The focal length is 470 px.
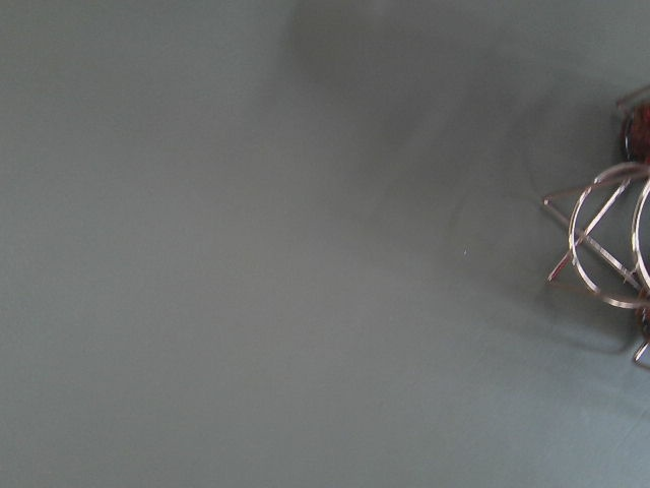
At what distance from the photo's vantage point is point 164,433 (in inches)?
13.32

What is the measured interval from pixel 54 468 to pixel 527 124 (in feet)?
1.385

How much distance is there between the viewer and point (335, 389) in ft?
1.123

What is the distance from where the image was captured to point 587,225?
348mm

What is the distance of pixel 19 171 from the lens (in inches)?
13.13

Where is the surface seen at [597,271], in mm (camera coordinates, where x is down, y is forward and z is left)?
(19, 348, -201)

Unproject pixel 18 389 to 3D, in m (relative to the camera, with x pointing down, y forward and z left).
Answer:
(0.102, 0.335, 0.218)

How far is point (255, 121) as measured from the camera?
33.9 cm

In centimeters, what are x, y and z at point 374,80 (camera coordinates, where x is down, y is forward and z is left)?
(-12.0, 34.1, -3.5)

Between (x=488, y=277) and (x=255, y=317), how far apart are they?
17.2 centimetres

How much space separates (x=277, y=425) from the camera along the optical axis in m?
0.341

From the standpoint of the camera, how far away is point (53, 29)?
333 millimetres

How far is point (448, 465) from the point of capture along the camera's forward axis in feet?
1.133

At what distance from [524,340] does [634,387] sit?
0.300 feet

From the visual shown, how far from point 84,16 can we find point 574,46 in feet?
1.162

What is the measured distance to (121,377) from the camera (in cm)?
33.7

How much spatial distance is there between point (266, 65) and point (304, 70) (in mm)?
27

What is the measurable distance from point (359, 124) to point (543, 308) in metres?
0.191
